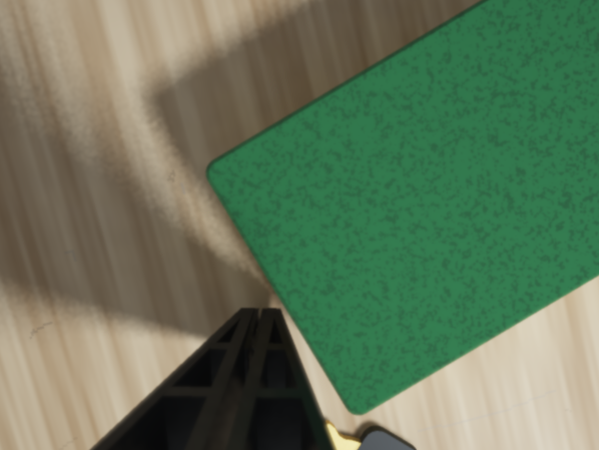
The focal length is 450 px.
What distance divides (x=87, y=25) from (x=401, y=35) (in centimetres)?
9.4

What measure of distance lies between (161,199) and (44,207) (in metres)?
0.04

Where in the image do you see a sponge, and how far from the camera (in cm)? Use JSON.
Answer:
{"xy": [443, 187], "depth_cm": 10.2}

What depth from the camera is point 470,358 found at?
0.477ft

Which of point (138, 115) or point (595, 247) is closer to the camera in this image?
point (595, 247)

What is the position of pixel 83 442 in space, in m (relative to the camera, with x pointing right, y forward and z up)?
(-0.068, 0.144, -0.069)

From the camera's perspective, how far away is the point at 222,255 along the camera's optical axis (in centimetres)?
14.1

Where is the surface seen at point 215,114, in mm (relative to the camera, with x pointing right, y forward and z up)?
(-25, 138, 33)

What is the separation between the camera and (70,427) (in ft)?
0.47

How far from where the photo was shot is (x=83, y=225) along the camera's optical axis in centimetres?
13.9

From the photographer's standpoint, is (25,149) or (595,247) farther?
(25,149)

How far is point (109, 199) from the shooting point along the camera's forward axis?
139 millimetres

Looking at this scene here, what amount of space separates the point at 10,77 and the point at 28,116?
0.041 ft

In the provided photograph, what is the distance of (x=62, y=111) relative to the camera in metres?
0.14

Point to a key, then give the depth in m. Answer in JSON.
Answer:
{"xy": [375, 448], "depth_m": 0.143}

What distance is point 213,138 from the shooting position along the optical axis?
5.45 inches

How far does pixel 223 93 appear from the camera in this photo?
13.8 cm

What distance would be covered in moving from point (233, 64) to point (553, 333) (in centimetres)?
13.2
